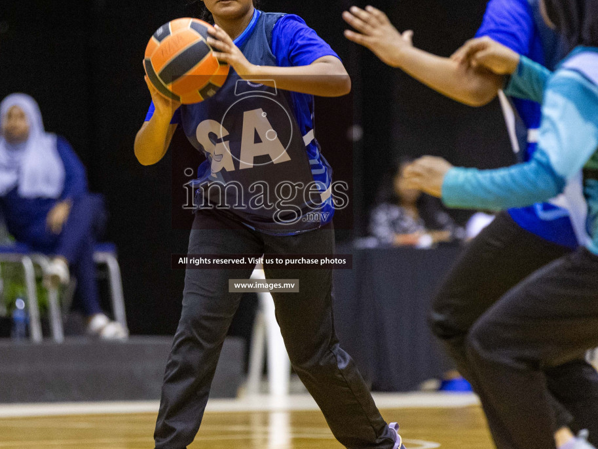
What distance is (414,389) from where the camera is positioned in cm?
1970

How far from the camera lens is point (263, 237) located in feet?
26.9

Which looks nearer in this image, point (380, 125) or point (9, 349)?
point (9, 349)

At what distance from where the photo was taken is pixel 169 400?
314 inches

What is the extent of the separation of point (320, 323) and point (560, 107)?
2.49 meters

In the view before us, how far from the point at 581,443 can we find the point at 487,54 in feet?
2.82

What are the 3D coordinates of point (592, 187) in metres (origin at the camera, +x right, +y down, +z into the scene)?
(0.62, -0.08, 5.99)

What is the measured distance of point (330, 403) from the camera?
8.21m

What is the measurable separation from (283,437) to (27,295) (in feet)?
21.1

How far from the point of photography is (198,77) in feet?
25.4

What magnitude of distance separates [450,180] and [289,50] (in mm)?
2286

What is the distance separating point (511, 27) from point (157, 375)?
12196 mm

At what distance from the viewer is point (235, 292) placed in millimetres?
8229

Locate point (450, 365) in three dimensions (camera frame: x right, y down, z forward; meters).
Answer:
(1.08, 1.01, 20.38)

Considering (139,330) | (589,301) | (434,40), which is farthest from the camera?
(139,330)

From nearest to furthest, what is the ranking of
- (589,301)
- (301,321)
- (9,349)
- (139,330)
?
(589,301) < (301,321) < (9,349) < (139,330)

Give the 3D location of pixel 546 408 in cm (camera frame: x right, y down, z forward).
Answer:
(52, 39, 604)

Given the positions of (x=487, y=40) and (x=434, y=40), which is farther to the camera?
(x=434, y=40)

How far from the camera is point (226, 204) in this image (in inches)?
321

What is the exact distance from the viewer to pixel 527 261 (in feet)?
21.4

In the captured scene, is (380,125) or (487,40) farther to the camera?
(380,125)

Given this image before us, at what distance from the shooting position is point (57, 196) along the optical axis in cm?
1926

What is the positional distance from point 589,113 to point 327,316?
2.54 metres
